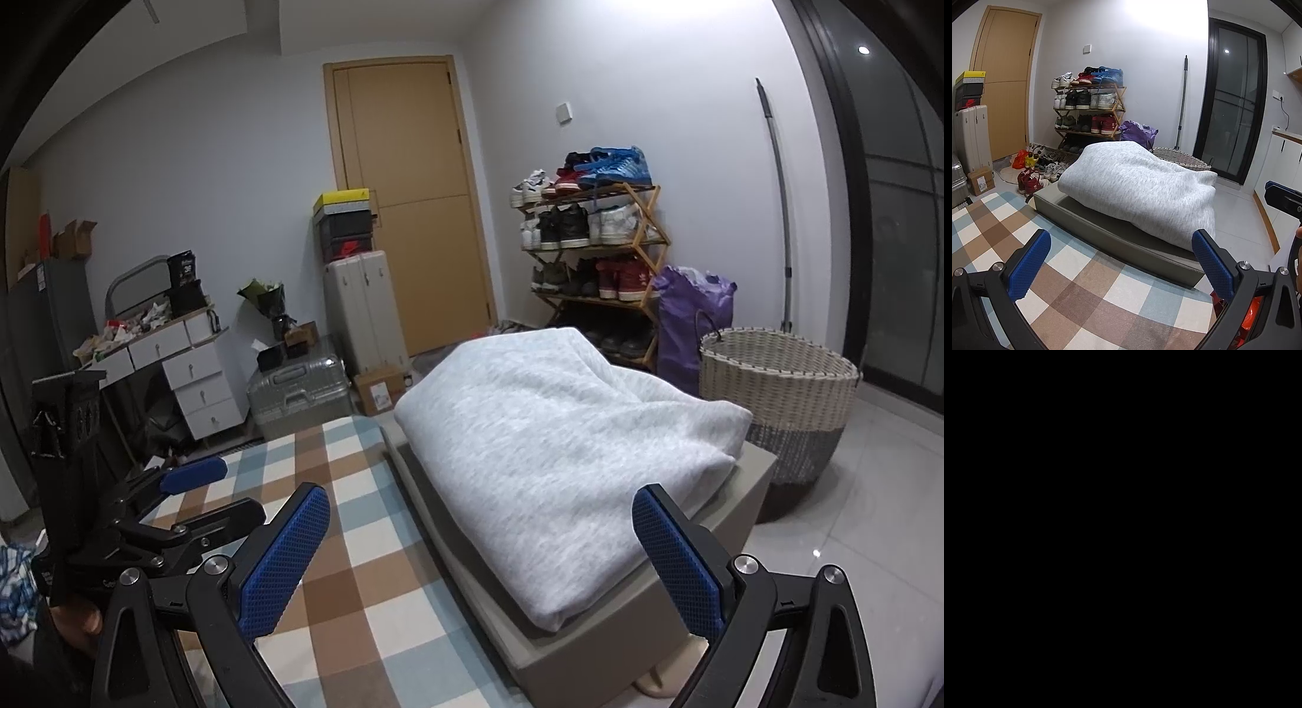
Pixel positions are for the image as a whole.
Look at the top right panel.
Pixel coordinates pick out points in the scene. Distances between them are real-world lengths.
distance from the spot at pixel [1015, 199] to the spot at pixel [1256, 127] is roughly 1.779 meters
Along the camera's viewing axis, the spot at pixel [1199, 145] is 1.405 meters out.
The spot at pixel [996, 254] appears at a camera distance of 0.215 meters.
